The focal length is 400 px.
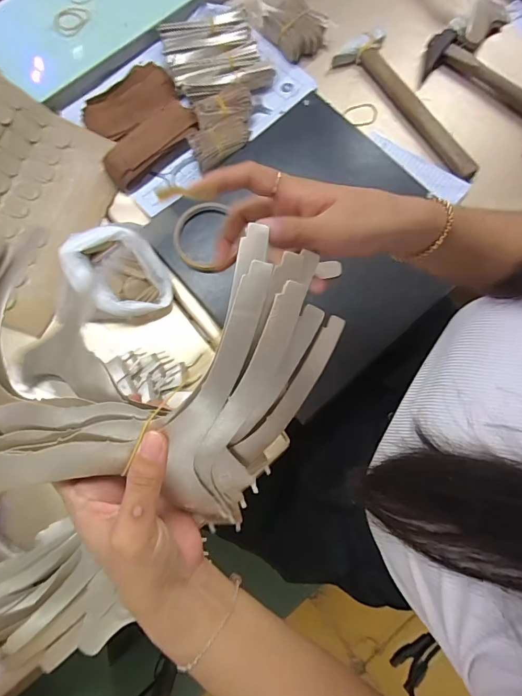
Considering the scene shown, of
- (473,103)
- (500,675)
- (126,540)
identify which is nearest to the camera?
(500,675)

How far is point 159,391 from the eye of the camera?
446mm

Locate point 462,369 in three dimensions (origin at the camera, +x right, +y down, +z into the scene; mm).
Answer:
(130, 13, 278)

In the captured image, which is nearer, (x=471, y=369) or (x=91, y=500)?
(x=91, y=500)

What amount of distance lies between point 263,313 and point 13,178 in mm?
438

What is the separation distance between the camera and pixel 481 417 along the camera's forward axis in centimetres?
24.2

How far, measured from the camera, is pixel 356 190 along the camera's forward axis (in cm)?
27.7

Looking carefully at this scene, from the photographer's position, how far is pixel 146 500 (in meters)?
0.230

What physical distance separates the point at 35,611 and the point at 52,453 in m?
0.284

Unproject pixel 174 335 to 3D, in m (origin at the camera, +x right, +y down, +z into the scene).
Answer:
(-0.109, -0.017, 0.490)

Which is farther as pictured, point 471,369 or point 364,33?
point 364,33

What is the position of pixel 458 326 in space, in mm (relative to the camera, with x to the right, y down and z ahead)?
(148, -17, 319)

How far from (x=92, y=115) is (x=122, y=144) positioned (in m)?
0.073

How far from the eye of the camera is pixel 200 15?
536 mm

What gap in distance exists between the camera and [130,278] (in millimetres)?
467

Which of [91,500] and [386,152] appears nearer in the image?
[91,500]

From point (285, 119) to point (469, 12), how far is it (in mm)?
311

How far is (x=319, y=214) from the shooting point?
26.4 centimetres

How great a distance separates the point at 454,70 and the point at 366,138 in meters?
0.173

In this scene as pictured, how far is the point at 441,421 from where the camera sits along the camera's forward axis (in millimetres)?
263

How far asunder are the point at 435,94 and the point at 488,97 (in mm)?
70

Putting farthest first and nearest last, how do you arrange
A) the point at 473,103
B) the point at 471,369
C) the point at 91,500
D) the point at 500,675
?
the point at 473,103
the point at 471,369
the point at 91,500
the point at 500,675

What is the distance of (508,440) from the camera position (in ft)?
0.726
